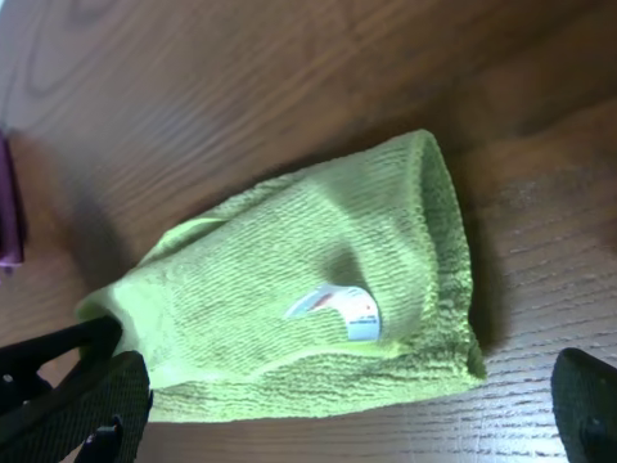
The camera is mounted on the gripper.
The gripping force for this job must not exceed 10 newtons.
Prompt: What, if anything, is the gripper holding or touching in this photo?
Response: The gripper is not clearly holding anything, although its left finger overlaps the edge of a green cloth and may be touching it.

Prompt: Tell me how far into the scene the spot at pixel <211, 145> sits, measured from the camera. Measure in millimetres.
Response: 233 millimeters

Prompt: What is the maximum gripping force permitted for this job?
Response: 10 newtons

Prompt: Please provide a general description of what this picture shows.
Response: The picture shows a folded light-green cloth with a white tag on a dark brown wooden surface, with black gripper fingers at the lower left and right and part of a purple object at the left edge.

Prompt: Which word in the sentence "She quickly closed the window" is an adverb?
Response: The adverb in that sentence is "quickly".

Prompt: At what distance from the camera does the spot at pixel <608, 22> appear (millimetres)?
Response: 110 millimeters

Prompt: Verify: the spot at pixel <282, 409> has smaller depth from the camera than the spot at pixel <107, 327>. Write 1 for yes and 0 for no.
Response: 1

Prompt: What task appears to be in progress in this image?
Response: The gripper appears to be handling or folding a green cloth on a wooden surface.

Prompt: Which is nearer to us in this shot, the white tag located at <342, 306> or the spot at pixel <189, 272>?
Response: The white tag located at <342, 306>

